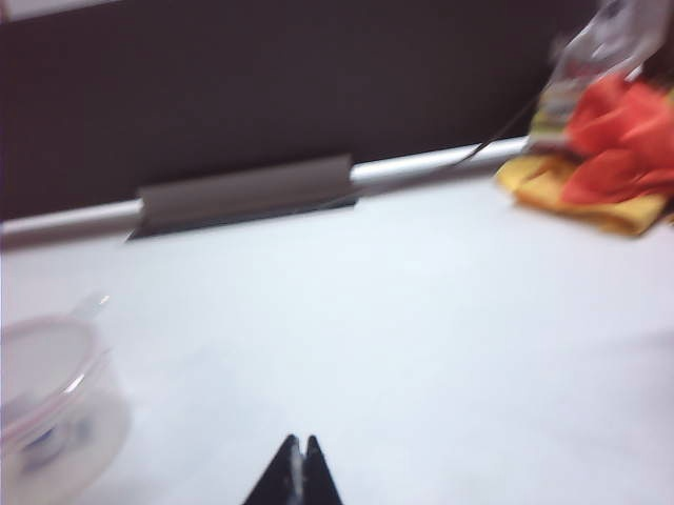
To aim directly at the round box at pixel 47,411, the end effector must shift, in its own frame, down.
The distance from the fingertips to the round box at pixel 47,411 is 11.6 inches.
